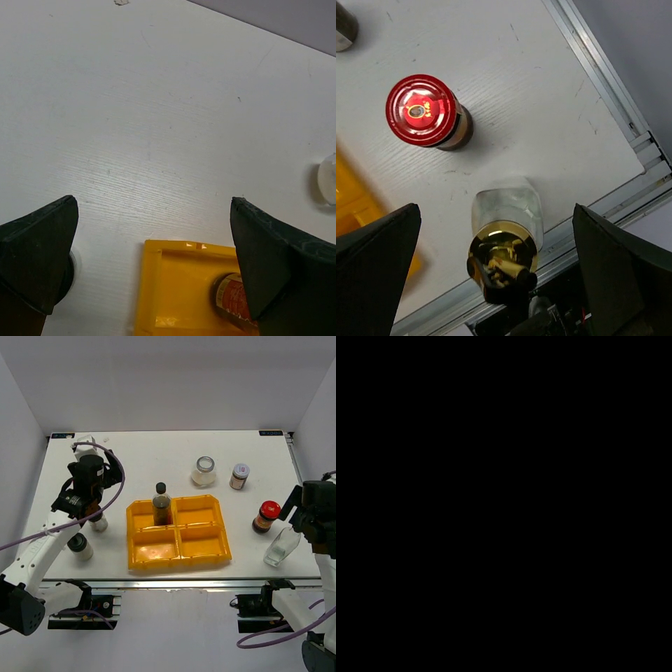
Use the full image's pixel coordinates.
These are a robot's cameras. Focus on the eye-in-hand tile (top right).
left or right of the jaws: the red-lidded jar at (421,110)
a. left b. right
a.
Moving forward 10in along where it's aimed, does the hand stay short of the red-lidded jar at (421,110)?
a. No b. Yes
a.
